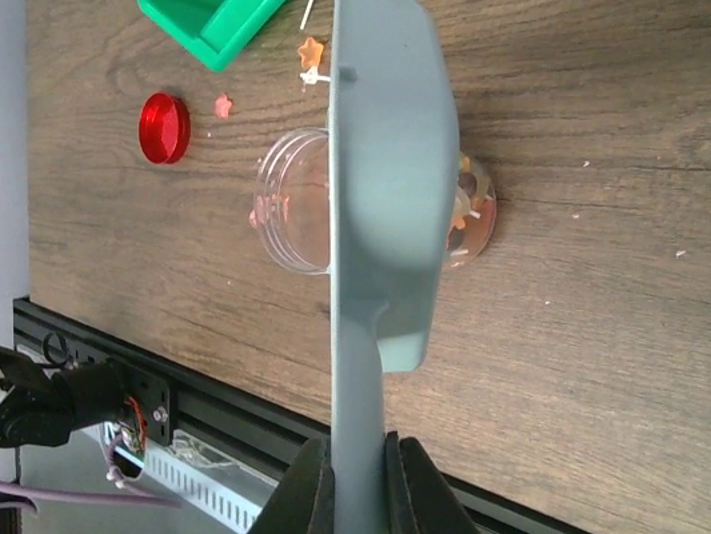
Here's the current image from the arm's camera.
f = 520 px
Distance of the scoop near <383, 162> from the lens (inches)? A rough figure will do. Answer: 4
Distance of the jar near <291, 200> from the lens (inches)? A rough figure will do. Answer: 9
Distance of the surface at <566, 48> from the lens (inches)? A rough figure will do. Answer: 11
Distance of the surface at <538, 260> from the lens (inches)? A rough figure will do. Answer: 11
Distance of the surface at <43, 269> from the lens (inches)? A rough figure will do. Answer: 27
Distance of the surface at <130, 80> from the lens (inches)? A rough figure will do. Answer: 21
